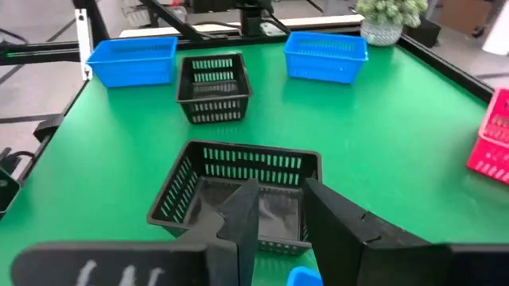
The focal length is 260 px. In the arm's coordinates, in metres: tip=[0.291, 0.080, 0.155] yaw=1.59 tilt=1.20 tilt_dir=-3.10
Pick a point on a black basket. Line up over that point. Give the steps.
Black basket: pixel (215, 87)
Spot straight below the gripper: below the picture
Gap right in the picture ≈ -0.097 m
Gap up in the picture ≈ 0.356 m
Picture right, in the arm's axes = (cos(yaw), sin(yaw)) = (cos(1.59), sin(1.59)) = (-0.019, 1.000)
Picture up, in the arm's axes = (-sin(yaw), cos(yaw)) = (-1.000, -0.019)
Move = gap right * picture right + gap up * picture up = -0.097 * (-0.019, 1.000) + 0.356 * (-1.000, -0.019) = (-0.354, -0.104) m
New position = tip + move = (0.291, 0.080) + (-0.354, -0.104) = (-0.063, -0.024) m
Distance to move = sqrt((-0.354)^2 + (-0.104)^2) = 0.369 m
Lined up already (within 0.02 m)? 0.369 >= 0.02, so no
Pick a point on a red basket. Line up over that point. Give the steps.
Red basket: pixel (488, 161)
Spot straight below the gripper: below the picture
Gap right in the picture ≈ 0.258 m
Gap up in the picture ≈ 0.145 m
Picture right, in the arm's axes = (cos(yaw), sin(yaw)) = (cos(1.59), sin(1.59)) = (-0.019, 1.000)
Picture up, in the arm's axes = (-sin(yaw), cos(yaw)) = (-1.000, -0.019)
Move = gap right * picture right + gap up * picture up = 0.258 * (-0.019, 1.000) + 0.145 * (-1.000, -0.019) = (-0.150, 0.255) m
New position = tip + move = (0.291, 0.080) + (-0.150, 0.255) = (0.141, 0.335) m
Distance to move = sqrt((-0.150)^2 + 0.255^2) = 0.296 m
Lined up already (within 0.02 m)? 0.296 >= 0.02, so no
